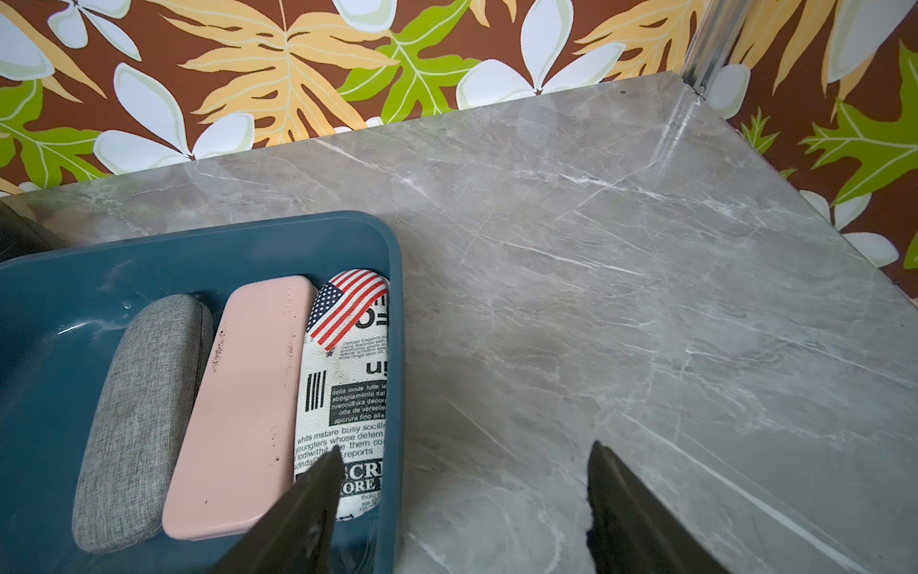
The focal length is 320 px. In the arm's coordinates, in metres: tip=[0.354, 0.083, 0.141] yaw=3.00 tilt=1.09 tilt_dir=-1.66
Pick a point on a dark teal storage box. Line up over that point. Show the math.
Dark teal storage box: pixel (74, 295)
Spot straight below the gripper: (482, 505)
Error right in the picture ≈ -0.343 m
Error up in the picture ≈ 0.140 m
Picture right, in the arm's axes = (cos(yaw), sin(yaw)) = (cos(3.00), sin(3.00)) = (-0.990, 0.141)
Picture up, in the arm's axes = (-sin(yaw), cos(yaw)) = (-0.141, -0.990)
Move = error right × picture right + error up × picture up = -0.343 × (-0.990, 0.141) + 0.140 × (-0.141, -0.990) = (0.320, -0.187) m
New position = tip + move = (0.354, 0.083) + (0.320, -0.187) = (0.674, -0.104) m
Distance to move = √(0.320² + (-0.187)²) = 0.371 m
Lined up before moving (within 0.02 m)? 0.371 ≥ 0.02, so no
